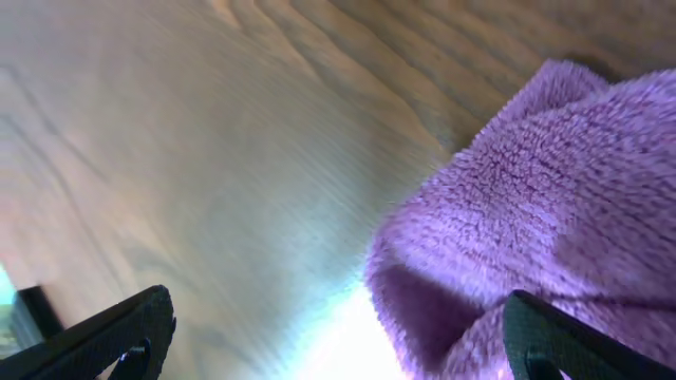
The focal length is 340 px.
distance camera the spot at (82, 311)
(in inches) 14.1 in
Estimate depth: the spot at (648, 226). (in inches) 3.3 in
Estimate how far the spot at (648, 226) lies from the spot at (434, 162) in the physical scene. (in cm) 8.8 cm
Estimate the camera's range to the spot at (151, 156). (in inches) 11.0 in
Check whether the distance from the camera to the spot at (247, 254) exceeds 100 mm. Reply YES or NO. YES
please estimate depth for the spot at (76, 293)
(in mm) 363 mm
